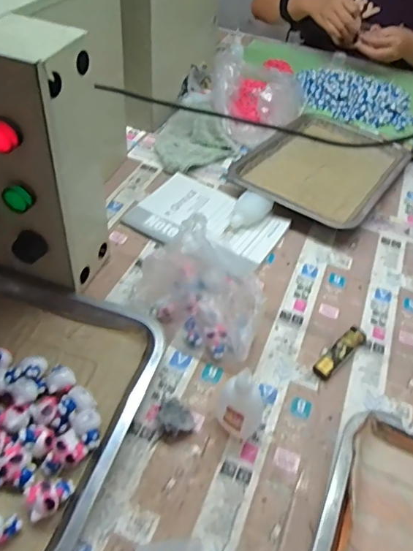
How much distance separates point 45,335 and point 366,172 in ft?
1.735

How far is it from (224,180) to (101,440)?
422 millimetres

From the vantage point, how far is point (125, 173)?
72.3 centimetres

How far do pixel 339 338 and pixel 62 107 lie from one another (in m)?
0.452

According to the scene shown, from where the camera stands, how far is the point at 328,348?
20.77 inches

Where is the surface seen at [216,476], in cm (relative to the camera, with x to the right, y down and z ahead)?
(1.0, 17.2, 43.8)

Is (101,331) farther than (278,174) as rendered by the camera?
No

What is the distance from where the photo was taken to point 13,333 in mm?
514

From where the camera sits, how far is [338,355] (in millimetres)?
513

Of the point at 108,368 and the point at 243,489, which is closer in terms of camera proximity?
the point at 243,489

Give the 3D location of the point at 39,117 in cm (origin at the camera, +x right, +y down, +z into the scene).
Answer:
(-13.6, -13.2, 39.0)

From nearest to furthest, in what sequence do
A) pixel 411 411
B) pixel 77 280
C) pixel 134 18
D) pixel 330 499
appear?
pixel 330 499 < pixel 411 411 < pixel 77 280 < pixel 134 18

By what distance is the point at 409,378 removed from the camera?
51.3 cm

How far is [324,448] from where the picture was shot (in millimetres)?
458

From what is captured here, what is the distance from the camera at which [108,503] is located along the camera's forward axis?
0.418m

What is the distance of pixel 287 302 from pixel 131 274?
191 millimetres

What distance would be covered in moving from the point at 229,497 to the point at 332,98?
74.2cm

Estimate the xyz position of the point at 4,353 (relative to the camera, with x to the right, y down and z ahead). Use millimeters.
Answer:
(-192, 71, 478)

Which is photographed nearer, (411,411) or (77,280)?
(411,411)

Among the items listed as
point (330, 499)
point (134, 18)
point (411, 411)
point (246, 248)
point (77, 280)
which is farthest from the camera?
point (134, 18)

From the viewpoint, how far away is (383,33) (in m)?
0.948

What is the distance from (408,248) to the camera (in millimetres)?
644

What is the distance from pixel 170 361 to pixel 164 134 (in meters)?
0.424
